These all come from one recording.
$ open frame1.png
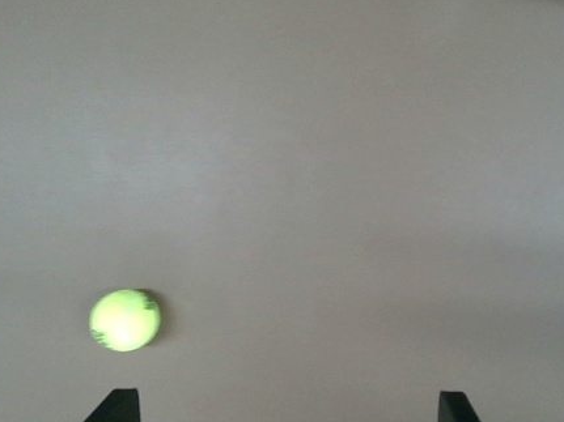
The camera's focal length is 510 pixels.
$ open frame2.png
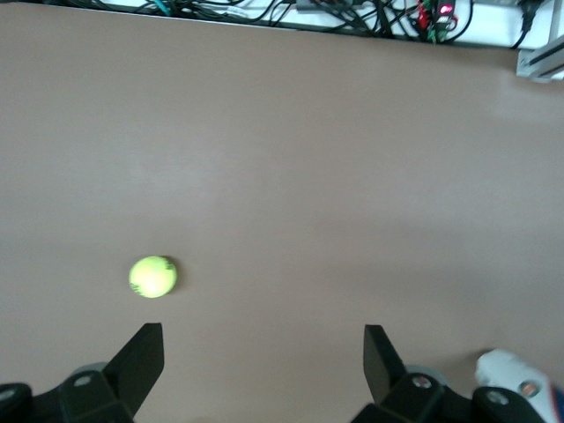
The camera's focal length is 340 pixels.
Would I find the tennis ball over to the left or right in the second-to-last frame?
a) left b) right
a)

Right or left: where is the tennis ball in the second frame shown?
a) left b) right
a)

